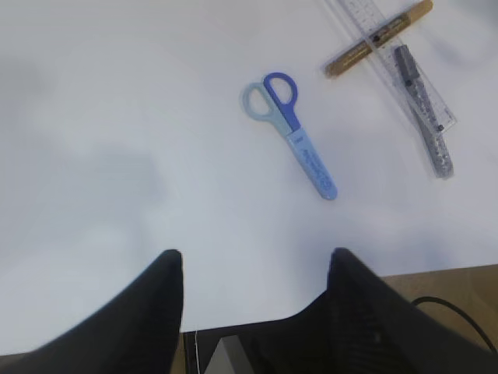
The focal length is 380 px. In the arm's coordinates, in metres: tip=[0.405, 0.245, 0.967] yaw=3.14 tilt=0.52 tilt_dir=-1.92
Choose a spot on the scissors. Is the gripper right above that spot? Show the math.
Scissors: pixel (281, 114)
Where the gripper would land: (206, 241)
Error right in the picture ≈ 0.063 m
Error up in the picture ≈ 0.109 m
Picture right, in the arm's axes = (cos(yaw), sin(yaw)) = (cos(3.14), sin(3.14)) = (-1.000, 0.002)
Picture up, in the arm's axes = (-sin(yaw), cos(yaw)) = (-0.002, -1.000)
Move = error right × picture right + error up × picture up = 0.063 × (-1.000, 0.002) + 0.109 × (-0.002, -1.000) = (-0.063, -0.109) m
New position = tip + move = (0.405, 0.245) + (-0.063, -0.109) = (0.342, 0.136) m
Distance to move = √((-0.063)² + (-0.109)²) = 0.126 m
Lined up (within 0.02 m)? 0.126 ≥ 0.02, so no
